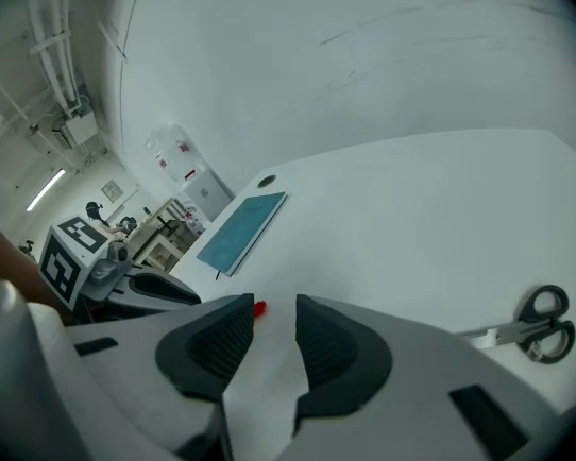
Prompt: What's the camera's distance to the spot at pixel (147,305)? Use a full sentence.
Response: The spot at pixel (147,305) appears at a camera distance of 129 mm.

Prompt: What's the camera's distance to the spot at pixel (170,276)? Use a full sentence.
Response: The spot at pixel (170,276) appears at a camera distance of 199 mm.

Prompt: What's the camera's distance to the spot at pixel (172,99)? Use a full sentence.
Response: The spot at pixel (172,99) appears at a camera distance of 716 mm.

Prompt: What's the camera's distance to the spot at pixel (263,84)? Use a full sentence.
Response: The spot at pixel (263,84) appears at a camera distance of 499 mm.

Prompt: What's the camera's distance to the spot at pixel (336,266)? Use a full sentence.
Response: The spot at pixel (336,266) appears at a camera distance of 188 mm.

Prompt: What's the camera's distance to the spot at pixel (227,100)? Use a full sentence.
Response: The spot at pixel (227,100) appears at a camera distance of 615 mm.

